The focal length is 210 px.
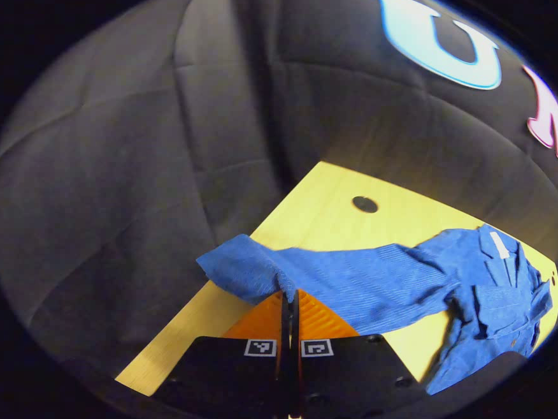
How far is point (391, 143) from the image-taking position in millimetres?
403

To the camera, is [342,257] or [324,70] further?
[324,70]

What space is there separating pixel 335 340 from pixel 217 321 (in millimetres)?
163

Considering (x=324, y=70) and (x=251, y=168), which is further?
(x=251, y=168)

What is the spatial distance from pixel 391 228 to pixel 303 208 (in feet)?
0.580

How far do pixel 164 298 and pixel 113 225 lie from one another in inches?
13.71

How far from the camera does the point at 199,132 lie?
457 mm

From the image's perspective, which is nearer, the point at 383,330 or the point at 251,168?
the point at 383,330

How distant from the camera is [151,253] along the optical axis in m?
0.480

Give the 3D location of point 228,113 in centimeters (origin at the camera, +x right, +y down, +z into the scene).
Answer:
(-12.9, -27.9, 45.7)

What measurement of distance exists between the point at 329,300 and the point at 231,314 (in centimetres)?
11.6

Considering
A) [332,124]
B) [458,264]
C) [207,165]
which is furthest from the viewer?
[207,165]

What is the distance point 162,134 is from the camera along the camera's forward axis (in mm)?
395

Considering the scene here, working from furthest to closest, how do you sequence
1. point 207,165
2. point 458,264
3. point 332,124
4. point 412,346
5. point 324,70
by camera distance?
point 207,165
point 332,124
point 324,70
point 458,264
point 412,346

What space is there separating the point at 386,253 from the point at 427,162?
0.294 m

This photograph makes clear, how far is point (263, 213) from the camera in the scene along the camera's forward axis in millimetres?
726

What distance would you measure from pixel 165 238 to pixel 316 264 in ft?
1.480

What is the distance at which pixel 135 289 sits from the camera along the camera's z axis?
1.451 feet

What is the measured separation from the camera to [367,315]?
193 millimetres

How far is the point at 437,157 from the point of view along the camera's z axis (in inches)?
14.05

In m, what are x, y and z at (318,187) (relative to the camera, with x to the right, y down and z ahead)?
(0.088, -0.055, 0.443)

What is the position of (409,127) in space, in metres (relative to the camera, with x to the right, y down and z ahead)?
(0.287, -0.213, 0.351)

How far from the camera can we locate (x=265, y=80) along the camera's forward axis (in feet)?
1.357
